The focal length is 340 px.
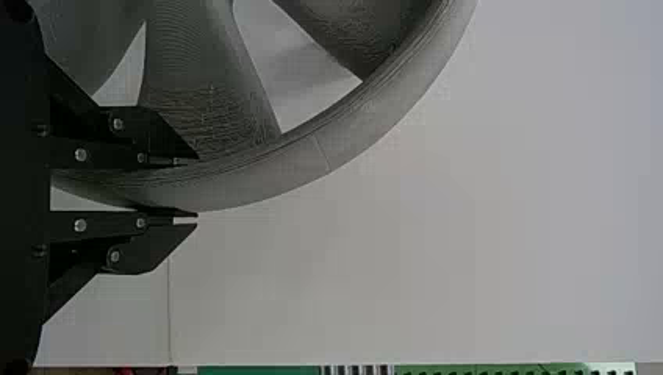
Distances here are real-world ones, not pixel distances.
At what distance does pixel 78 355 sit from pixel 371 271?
0.302 metres

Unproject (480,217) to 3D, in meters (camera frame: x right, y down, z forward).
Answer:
(0.133, 0.025, 0.303)

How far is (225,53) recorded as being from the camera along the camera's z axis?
0.149 meters

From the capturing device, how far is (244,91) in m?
0.148

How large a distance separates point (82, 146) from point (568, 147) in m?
0.349

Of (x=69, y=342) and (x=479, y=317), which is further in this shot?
(x=69, y=342)

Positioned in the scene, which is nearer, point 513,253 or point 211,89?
point 211,89

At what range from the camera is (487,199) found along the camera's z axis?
0.303 m

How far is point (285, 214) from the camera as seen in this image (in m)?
0.320

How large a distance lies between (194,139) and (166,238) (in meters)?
0.046

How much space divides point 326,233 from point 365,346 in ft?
0.354

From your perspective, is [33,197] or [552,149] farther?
[552,149]

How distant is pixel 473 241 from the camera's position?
0.302 metres

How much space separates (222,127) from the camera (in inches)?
5.76

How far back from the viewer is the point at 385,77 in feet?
0.374

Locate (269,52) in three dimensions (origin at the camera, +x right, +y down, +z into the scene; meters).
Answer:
(-0.062, -0.136, 0.330)

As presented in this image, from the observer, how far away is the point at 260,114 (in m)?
0.148
